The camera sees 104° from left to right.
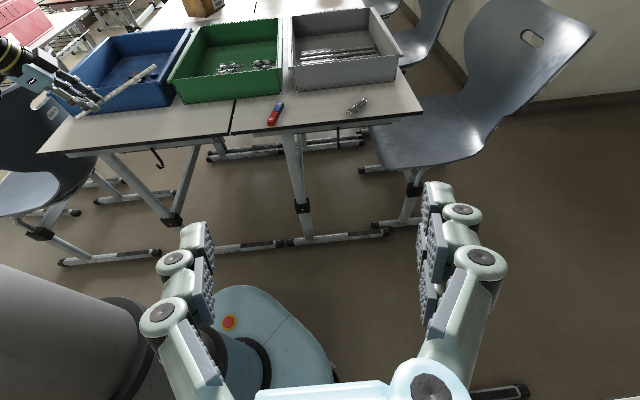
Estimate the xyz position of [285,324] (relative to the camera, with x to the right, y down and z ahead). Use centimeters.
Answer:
(-10.4, 37.7, 76.7)

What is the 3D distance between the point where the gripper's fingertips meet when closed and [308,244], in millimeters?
1084

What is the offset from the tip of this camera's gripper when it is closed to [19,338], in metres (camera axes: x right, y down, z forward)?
(-0.214, 0.085, 0.038)

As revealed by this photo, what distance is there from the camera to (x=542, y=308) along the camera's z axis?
3.204 ft

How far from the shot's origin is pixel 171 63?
0.750 meters

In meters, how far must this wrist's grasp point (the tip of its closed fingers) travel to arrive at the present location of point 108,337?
0.268

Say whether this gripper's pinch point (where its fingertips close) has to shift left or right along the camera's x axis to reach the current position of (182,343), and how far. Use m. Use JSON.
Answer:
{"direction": "left", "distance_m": 0.040}

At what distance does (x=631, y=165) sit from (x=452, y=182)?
3.129ft

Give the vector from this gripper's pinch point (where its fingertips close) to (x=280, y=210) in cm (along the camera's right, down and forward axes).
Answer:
(-20.6, 4.1, 119.6)

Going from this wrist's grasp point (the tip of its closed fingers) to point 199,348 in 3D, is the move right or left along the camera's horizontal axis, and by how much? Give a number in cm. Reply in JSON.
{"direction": "left", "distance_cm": 3.4}

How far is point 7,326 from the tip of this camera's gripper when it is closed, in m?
0.230

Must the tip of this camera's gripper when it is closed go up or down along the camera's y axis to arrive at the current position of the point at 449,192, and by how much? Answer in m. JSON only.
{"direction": "up", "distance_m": 0.018}

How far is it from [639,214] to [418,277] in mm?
1108

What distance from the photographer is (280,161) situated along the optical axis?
156.3 centimetres

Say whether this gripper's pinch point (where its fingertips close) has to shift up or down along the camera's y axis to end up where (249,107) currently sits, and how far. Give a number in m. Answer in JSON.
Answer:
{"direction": "up", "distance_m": 0.274}

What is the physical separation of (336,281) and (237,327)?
18.04 inches

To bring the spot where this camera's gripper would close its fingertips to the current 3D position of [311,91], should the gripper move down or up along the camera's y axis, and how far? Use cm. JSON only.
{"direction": "up", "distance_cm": 33.1}

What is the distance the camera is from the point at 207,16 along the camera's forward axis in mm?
1180

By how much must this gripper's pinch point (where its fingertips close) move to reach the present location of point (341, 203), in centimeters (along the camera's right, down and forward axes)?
(11.6, 0.4, 119.5)

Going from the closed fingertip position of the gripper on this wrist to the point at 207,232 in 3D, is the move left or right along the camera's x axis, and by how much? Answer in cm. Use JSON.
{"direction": "left", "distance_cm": 5.8}
